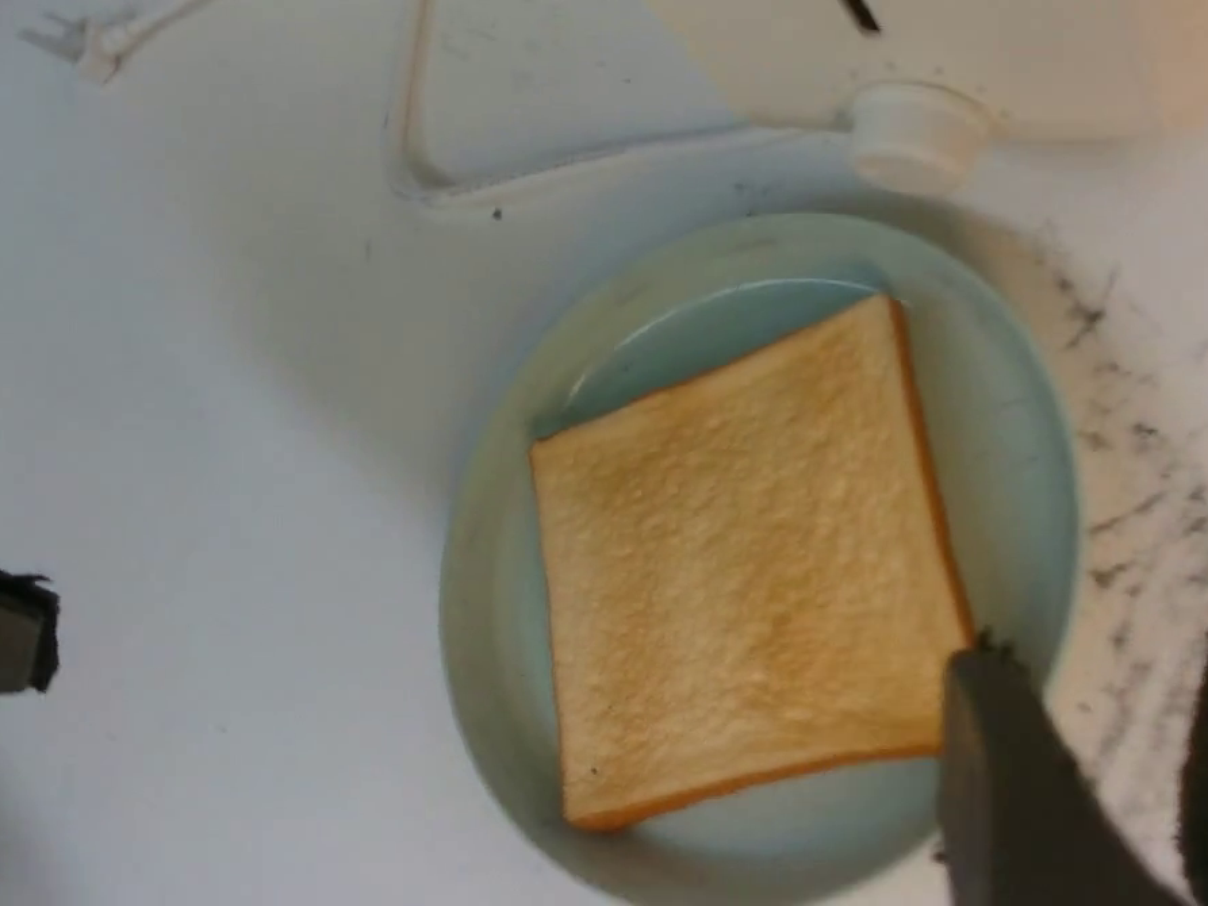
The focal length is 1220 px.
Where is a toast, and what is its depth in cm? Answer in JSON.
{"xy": [763, 613], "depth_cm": 31.0}
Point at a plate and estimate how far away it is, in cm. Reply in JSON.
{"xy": [787, 840], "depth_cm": 30.8}
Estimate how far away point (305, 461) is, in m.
0.452
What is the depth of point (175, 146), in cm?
55.7
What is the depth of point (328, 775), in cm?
40.2
